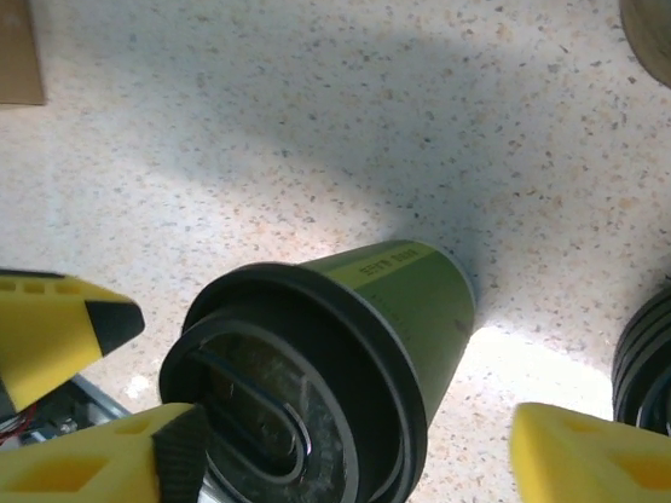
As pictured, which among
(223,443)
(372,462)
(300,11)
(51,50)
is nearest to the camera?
(372,462)

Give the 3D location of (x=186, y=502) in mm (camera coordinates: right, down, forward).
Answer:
(-27, 46, 87)

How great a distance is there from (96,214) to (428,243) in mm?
269

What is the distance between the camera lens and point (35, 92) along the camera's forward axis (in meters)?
0.36

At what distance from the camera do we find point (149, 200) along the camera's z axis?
327 mm

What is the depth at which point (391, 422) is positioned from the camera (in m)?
0.12

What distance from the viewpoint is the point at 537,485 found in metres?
0.08

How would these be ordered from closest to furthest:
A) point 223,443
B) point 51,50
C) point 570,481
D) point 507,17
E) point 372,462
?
point 570,481 → point 372,462 → point 223,443 → point 507,17 → point 51,50

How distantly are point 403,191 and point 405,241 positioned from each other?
0.02m

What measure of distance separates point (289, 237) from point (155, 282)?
0.13 metres

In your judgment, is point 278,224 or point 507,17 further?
point 278,224

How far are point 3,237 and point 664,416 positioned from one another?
1.730ft

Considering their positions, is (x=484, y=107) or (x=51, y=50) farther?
(x=51, y=50)

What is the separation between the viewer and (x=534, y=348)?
0.21 meters

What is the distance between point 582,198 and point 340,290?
11.7 centimetres

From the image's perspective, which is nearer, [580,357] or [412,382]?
[412,382]

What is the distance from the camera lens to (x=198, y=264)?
0.32 m

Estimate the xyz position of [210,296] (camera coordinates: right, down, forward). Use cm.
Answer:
(-3.8, 1.4, 14.7)

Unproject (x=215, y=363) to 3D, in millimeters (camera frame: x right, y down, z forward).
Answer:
(-34, 32, 137)

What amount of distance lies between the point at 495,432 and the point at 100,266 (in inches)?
12.29

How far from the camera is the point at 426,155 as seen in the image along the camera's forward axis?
21.5cm

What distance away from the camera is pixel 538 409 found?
82 millimetres

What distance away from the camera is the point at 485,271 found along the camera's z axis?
213 mm
